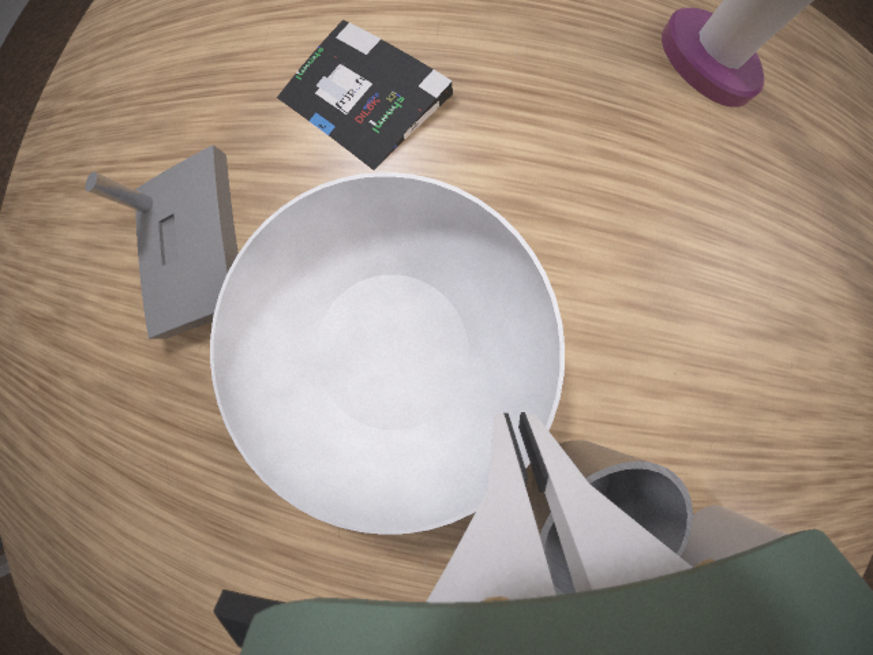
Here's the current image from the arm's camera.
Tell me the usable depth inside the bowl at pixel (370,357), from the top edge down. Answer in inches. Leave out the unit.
1.8

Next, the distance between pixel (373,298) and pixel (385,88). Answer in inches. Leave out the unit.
5.2

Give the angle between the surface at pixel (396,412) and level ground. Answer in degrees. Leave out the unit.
0

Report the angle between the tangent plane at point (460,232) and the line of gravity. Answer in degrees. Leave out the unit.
41

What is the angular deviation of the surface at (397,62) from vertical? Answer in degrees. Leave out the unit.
78

